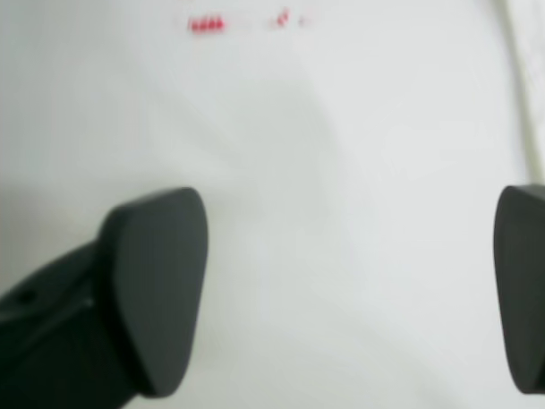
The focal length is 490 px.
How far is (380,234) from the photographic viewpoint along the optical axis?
22.7 cm

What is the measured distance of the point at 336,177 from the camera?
24.4 centimetres

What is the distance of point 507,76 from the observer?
209mm

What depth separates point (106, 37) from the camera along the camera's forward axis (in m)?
0.33

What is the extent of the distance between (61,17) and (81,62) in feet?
0.12

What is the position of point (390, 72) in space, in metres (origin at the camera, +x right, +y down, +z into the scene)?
(0.058, -0.065, 0.238)

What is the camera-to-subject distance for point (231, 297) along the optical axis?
0.863 ft

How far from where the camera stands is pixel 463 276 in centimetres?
20.5

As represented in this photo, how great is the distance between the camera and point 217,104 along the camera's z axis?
28.7cm

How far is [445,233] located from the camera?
212 mm

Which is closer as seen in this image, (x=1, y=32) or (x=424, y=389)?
(x=424, y=389)

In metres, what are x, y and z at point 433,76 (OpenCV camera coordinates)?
(0.077, -0.061, 0.227)

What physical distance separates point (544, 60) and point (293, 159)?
127 mm

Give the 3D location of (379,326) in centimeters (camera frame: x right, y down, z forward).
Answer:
(5.1, 5.7, 22.1)

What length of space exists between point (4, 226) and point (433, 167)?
10.67 inches

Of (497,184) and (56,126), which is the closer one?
(497,184)

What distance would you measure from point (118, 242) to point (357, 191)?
0.550ft

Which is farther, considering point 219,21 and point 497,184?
point 219,21

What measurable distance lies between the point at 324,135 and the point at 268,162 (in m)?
0.03

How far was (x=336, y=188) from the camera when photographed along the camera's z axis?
24.3cm

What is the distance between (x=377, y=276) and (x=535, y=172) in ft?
0.28
